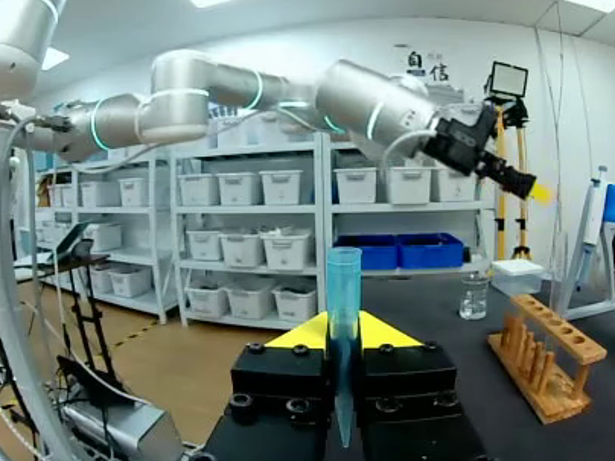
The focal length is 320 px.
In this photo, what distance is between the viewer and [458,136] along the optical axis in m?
0.396

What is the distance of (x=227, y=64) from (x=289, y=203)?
1.593 meters

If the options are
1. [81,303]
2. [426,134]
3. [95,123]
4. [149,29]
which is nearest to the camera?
[426,134]

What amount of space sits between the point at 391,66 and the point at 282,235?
5.518ft

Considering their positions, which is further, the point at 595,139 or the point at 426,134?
the point at 595,139

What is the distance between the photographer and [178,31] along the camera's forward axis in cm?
252.1

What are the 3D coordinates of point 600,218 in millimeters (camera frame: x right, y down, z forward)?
(501, -6, 383)

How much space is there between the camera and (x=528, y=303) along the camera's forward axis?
40.7 centimetres

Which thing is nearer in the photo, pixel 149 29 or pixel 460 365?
pixel 460 365

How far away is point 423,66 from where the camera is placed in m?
2.338

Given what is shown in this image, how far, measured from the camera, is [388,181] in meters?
1.980

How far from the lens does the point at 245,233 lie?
2286mm

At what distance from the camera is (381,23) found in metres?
2.374

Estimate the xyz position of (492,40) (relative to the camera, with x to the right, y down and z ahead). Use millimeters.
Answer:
(1635, -1698, 2160)

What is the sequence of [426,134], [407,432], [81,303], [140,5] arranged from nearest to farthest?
[407,432] → [426,134] → [140,5] → [81,303]

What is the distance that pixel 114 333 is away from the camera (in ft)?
7.021

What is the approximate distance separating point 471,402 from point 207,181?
225.4 centimetres

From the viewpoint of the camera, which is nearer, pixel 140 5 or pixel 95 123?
pixel 95 123

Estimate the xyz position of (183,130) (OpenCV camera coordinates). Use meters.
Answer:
(-0.240, -0.183, 0.557)

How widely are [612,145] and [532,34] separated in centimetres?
137.2

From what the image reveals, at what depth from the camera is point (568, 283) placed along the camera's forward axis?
1.514ft

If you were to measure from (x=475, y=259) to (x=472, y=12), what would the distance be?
7.020 ft

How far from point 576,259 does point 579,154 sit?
262.7cm
